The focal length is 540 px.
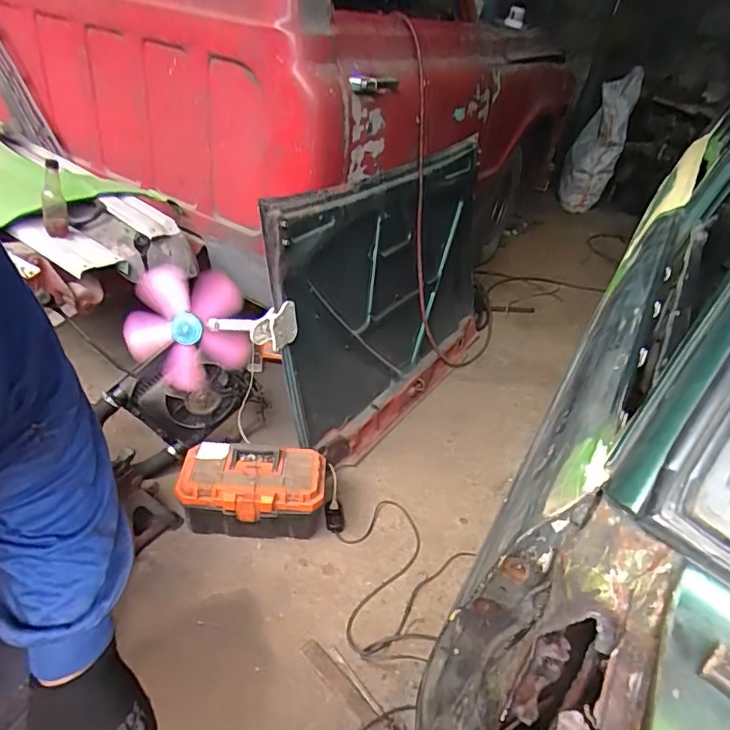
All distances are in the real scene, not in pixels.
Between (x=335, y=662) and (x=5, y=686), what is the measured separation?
0.89m

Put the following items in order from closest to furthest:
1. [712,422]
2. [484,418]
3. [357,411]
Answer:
1. [712,422]
2. [357,411]
3. [484,418]

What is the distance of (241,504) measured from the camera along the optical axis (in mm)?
1399

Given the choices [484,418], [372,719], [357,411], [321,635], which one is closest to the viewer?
[372,719]

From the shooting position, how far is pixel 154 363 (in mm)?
1431

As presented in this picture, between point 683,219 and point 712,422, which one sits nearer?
point 712,422

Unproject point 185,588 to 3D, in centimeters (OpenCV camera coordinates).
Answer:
(-46.1, 57.4, 137.4)

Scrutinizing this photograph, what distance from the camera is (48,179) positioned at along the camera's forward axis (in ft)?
4.49

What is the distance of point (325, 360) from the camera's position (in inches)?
64.65

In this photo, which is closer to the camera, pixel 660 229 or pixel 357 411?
pixel 660 229

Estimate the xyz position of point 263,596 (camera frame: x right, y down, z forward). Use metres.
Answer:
(-0.264, 0.602, 1.390)

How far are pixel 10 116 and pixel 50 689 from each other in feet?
7.21

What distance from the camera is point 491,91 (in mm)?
2117

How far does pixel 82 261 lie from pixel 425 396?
126.4cm

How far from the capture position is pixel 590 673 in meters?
0.39

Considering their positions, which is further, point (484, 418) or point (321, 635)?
point (484, 418)

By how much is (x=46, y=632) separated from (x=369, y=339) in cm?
141.9

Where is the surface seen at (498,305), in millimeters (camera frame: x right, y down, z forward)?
(690, -308, 2763)

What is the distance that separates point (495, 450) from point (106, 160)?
5.544ft

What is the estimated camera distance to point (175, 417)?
5.136ft

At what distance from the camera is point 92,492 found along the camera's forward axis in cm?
43.3

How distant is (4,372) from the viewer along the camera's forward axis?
0.33 meters

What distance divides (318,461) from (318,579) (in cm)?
31.6
